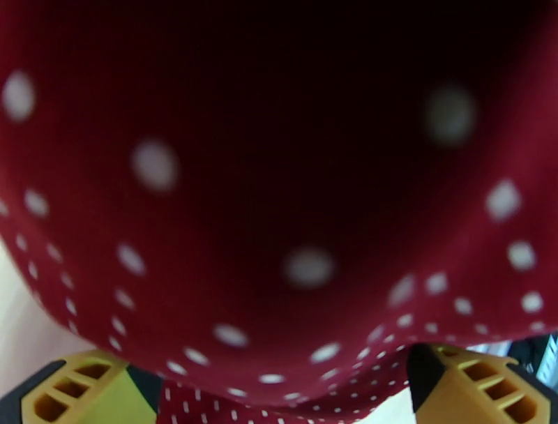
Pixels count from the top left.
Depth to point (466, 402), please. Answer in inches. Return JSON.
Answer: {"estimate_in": 2.0}
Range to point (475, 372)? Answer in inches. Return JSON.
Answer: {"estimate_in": 2.6}
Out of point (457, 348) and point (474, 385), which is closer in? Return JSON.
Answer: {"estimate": "point (474, 385)"}
